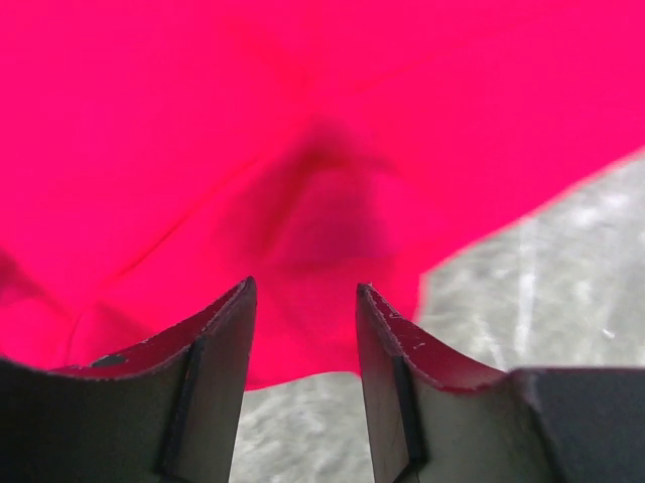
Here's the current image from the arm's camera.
How far away from the fingertips is the red cloth at pixel column 316, row 148? Use centimeters. Just the number.
Answer:
9.3
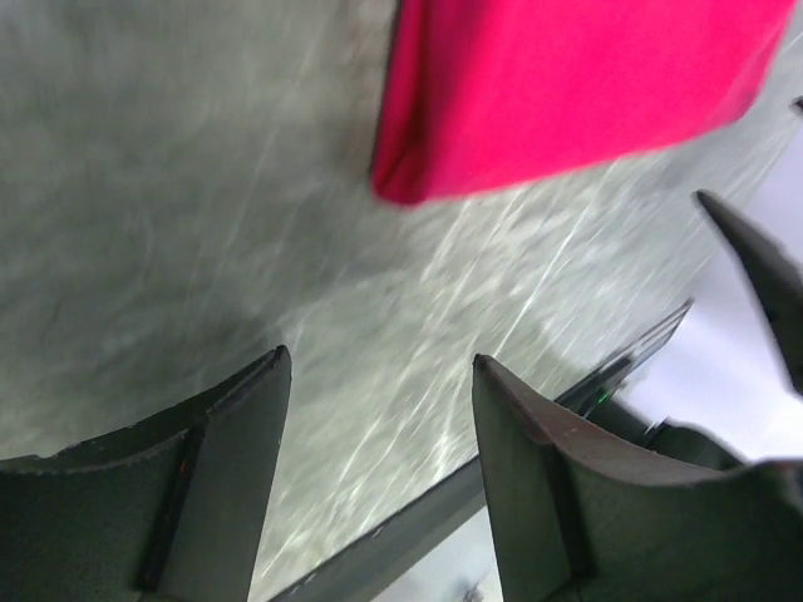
How far away from the fingertips is the red cloth at pixel column 508, row 93? Use centimeters. Just the number.
Answer:
8.5
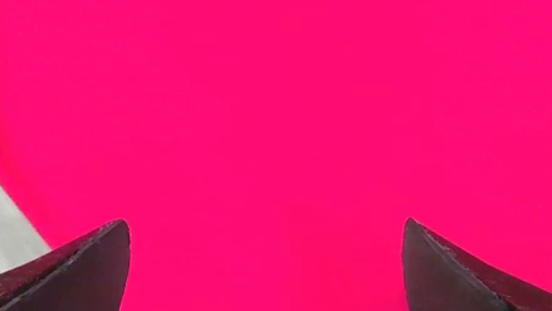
How far away from the fingertips is the red cloth at pixel column 265, row 68? Use centimeters. Just the number.
Answer:
11.8
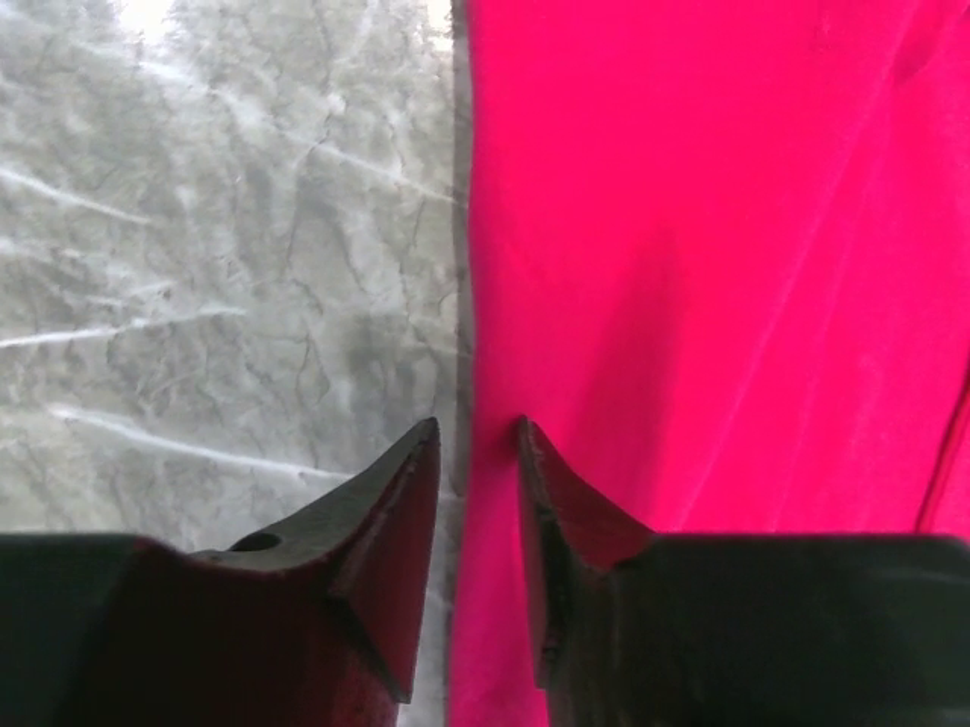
How far away from the fingertips is the red cloth at pixel column 722, row 188? Use centimeters. Just the number.
Answer:
8.5
